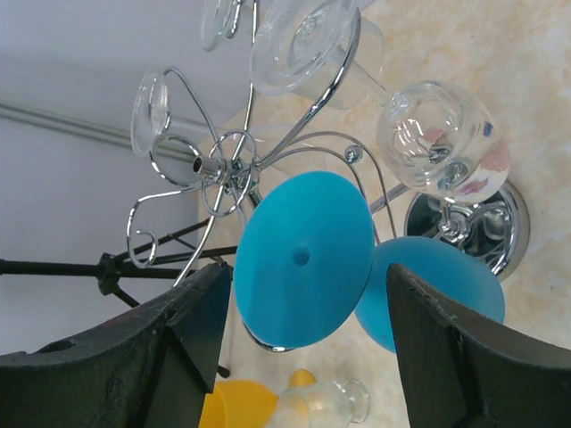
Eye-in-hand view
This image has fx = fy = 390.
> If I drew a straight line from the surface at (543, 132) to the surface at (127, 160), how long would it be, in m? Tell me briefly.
The surface at (543, 132) and the surface at (127, 160) sit about 0.882 meters from each other.
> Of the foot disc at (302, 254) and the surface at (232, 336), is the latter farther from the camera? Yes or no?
Yes
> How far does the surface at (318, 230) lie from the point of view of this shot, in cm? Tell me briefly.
The surface at (318, 230) is at a depth of 15.9 centimeters.
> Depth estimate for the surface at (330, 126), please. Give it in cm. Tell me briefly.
From the viewpoint of this photo, the surface at (330, 126) is 65.4 centimeters away.
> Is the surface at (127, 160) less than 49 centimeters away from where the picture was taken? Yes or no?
No
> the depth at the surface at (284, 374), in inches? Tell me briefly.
The surface at (284, 374) sits 25.8 inches from the camera.
